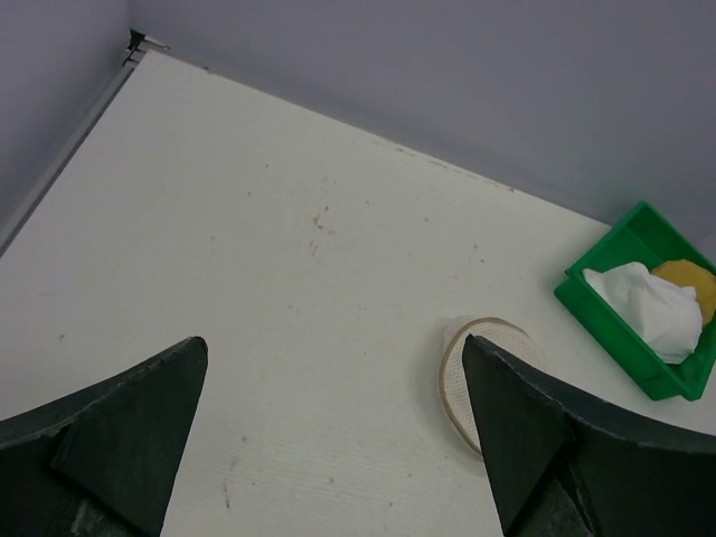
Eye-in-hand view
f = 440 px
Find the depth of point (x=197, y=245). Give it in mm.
502mm.

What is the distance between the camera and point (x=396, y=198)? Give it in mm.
680mm.

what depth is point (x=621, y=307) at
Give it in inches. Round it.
28in.

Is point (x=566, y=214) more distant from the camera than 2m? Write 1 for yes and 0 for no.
0

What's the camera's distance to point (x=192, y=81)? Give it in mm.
653mm.

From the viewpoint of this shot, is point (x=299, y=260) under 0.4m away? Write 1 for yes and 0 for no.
0

